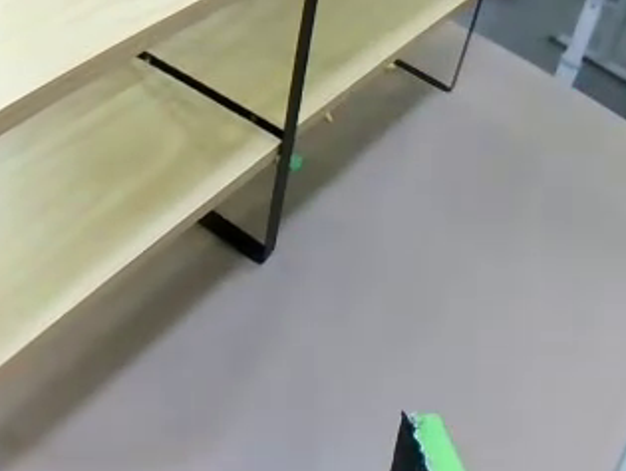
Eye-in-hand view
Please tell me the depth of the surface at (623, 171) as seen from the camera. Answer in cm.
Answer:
approx. 93 cm
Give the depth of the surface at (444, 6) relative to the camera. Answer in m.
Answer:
approx. 0.79 m
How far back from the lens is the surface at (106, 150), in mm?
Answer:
approx. 558 mm
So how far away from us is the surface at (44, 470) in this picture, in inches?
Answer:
approx. 21 in
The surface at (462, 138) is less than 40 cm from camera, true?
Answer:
no
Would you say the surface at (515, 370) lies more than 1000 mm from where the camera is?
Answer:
no
